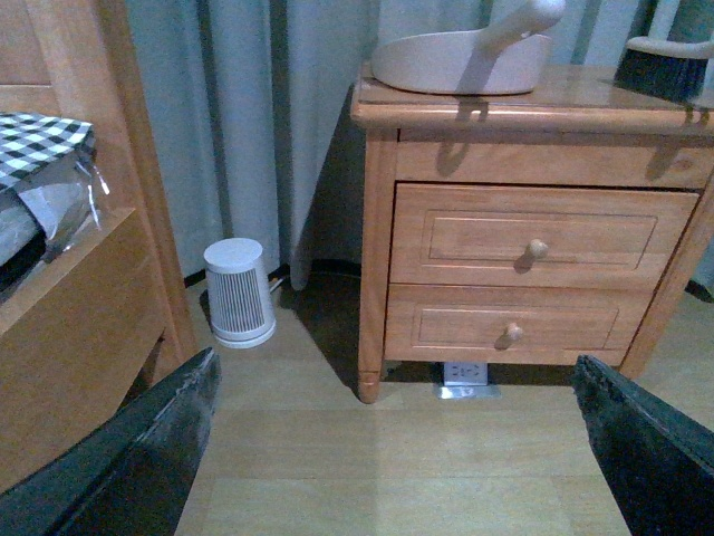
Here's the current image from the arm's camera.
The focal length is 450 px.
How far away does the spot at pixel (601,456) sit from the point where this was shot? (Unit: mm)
90
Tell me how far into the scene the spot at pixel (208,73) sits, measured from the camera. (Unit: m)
0.849
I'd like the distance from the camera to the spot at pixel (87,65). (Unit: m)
0.441
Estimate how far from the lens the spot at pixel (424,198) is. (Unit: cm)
58.2
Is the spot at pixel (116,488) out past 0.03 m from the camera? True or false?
True.
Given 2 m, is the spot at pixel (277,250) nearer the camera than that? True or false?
True.
